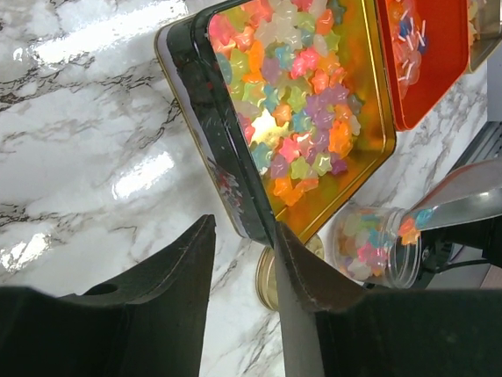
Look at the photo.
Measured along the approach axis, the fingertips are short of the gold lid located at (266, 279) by 4.8 centimeters.
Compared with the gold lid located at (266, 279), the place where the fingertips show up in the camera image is higher.
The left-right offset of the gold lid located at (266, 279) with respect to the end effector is 1.4 centimeters to the right.
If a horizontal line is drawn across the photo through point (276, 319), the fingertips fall above it.
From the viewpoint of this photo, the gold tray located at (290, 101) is 28.6 centimeters away.
